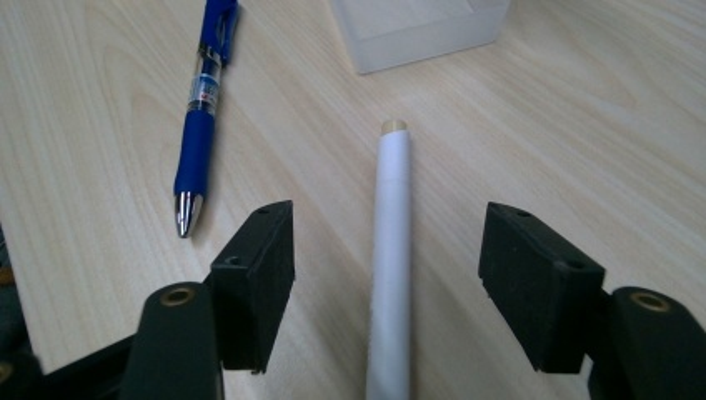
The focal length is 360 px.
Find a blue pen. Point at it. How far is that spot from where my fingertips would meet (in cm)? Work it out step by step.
Where the fingertips would meet: at (381, 221), depth ~ 11.2 cm
Blue pen: at (202, 107), depth ~ 15.3 cm
Forward = object depth - fingertip depth = 15.3 - 11.2 = 4.1 cm
Right of the fingertips ~ -7.2 cm
Down from the fingertips ~ -4.6 cm
Straight-line distance = sqrt(forward**2 + right**2 + down**2) = sqrt(4.1**2 + (-7.2)**2 + (-4.6)**2) = 9.5 cm
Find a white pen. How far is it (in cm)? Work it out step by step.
Pixel: (392, 250)
Edge pixels: (373, 259), (409, 260)
Span in pixels = sqrt((409 - 373)**2 + (260 - 259)**2) = 36 px
Actual span ~ 1.2 cm
Distance = focal length * actual span / span in pixels = 360 * 1.2 / 36 = 12.0 cm
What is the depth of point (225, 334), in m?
0.069
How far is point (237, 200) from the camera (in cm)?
14.3
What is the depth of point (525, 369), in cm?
11.0
